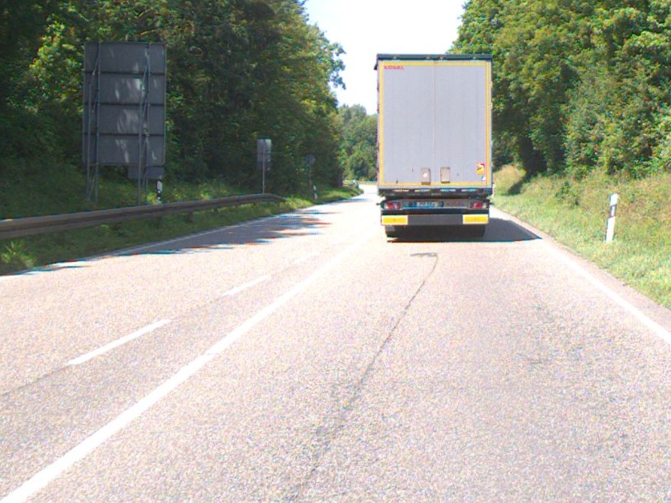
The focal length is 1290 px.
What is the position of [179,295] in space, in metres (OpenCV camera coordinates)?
(-1.97, 0.52, 16.95)

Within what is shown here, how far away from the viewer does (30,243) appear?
25409mm

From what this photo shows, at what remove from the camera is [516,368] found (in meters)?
10.2

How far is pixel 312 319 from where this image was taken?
13776 mm

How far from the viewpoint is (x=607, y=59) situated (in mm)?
50542

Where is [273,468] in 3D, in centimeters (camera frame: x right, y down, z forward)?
(-31, 108, 692)

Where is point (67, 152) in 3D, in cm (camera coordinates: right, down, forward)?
(-874, -314, 4384)

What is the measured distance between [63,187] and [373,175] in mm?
13256

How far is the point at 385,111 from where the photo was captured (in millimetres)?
27531

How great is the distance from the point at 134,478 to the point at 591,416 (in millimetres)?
2945

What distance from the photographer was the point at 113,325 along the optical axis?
13.5 m

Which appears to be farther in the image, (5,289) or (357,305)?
(5,289)

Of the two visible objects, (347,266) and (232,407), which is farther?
(347,266)

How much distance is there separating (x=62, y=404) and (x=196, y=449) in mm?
1796

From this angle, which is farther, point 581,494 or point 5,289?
point 5,289

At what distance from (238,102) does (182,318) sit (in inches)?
2151

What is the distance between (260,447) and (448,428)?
1.16 meters

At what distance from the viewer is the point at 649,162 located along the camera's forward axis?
46.4 meters

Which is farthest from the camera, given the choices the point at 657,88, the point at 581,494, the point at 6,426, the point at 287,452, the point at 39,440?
the point at 657,88

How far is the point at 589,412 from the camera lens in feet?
27.3

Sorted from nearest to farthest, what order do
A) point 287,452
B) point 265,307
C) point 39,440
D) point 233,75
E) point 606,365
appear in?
point 287,452 → point 39,440 → point 606,365 → point 265,307 → point 233,75

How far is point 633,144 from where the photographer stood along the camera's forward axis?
46.1m

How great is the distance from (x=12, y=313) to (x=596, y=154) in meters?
48.5
